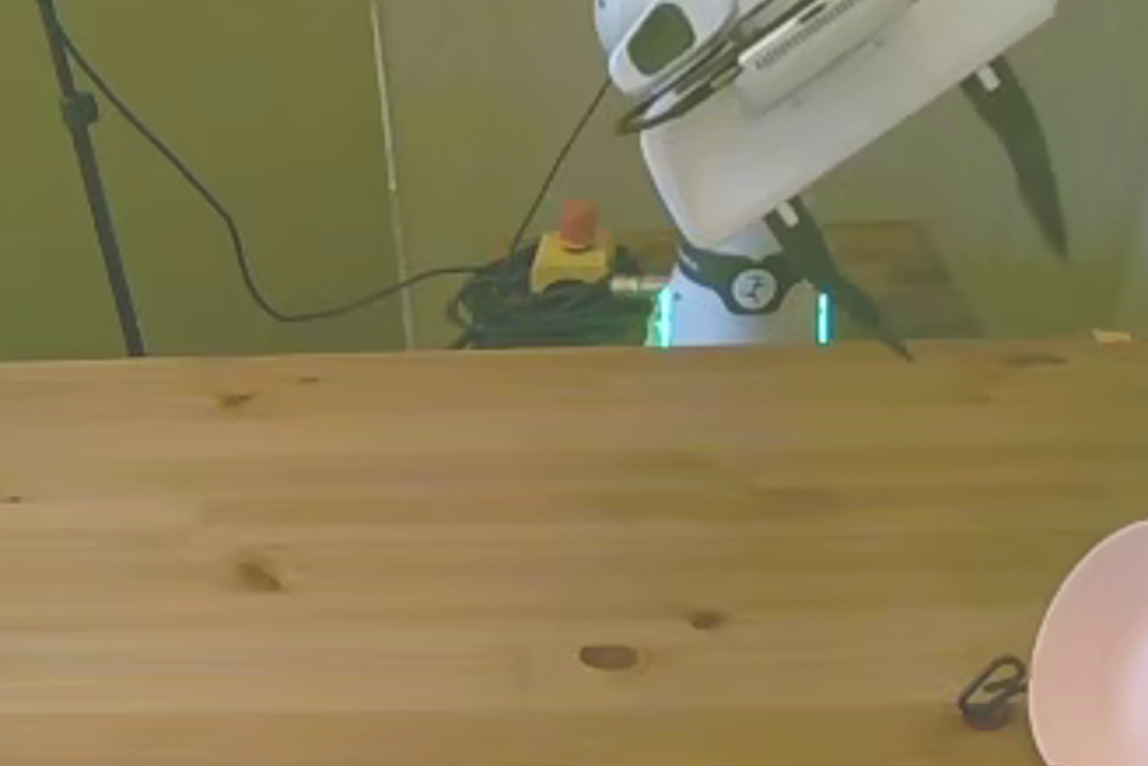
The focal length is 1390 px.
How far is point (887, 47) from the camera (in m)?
0.633
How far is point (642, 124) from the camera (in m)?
0.649
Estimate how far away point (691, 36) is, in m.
0.628
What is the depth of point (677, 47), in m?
0.630
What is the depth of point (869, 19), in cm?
63.3
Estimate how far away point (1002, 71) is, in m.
0.635
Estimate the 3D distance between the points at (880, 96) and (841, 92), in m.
0.017
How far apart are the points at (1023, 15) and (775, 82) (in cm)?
11.2
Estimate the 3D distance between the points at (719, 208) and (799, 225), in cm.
4.0
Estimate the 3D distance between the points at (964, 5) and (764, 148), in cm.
10.7
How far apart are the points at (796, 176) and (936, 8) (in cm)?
9.5
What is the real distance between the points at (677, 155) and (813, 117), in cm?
6.5
